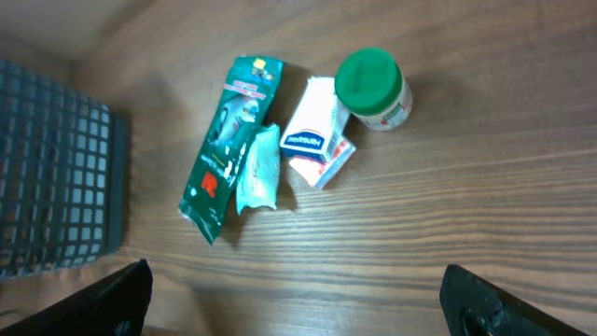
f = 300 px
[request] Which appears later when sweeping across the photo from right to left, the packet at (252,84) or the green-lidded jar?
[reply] the packet
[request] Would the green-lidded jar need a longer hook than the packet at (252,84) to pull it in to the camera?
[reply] no
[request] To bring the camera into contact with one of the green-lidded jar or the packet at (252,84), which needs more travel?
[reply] the packet
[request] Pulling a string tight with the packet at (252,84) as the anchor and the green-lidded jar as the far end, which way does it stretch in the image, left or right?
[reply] right
